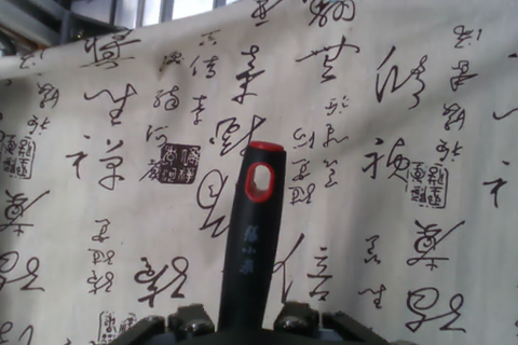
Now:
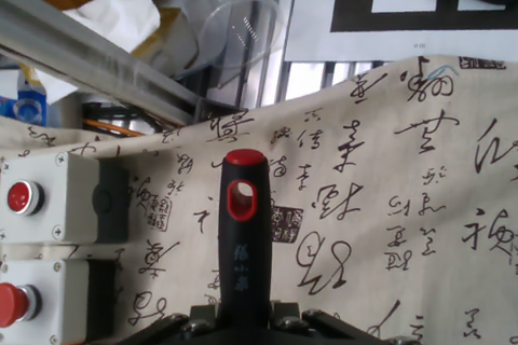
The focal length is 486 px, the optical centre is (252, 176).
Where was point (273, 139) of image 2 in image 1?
[162, 66]
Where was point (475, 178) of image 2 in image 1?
[376, 107]
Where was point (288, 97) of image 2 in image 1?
[176, 15]
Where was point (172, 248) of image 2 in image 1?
[39, 198]
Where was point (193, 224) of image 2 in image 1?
[66, 169]
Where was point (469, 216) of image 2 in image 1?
[369, 145]
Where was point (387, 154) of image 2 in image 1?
[289, 83]
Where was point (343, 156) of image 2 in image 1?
[242, 86]
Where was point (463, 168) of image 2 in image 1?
[364, 98]
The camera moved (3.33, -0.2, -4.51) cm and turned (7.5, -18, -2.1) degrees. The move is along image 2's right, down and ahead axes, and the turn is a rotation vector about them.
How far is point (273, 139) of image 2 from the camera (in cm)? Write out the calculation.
In image 1: (162, 66)
Lens distortion: small
Without the rotation = (162, 66) rotated by (-7.5, 18, 2.1) degrees = (319, 132)
Disparity in x = 319 - 273 = 46 px
Pixels from centre = 319 - 252 = 67 px
Depth = (focal length * move right - pixels from centre * move ahead) / disparity = (486 * 3.33 - 67 * (-4.51)) / 46 = (1618.38 - (-302.17)) / 46 = 1920.55 / 46 = 41.8 cm
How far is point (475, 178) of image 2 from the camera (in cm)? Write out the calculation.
In image 1: (376, 107)
Lens distortion: small
Without the rotation = (376, 107) rotated by (-7.5, 18, 2.1) degrees = (559, 175)
Disparity in x = 559 - 475 = 84 px
Pixels from centre = 559 - 252 = 307 px
Depth = (focal length * move right - pixels from centre * move ahead) / disparity = (486 * 3.33 - 307 * (-4.51)) / 84 = (1618.38 - (-1384.57)) / 84 = 3002.95 / 84 = 35.7 cm
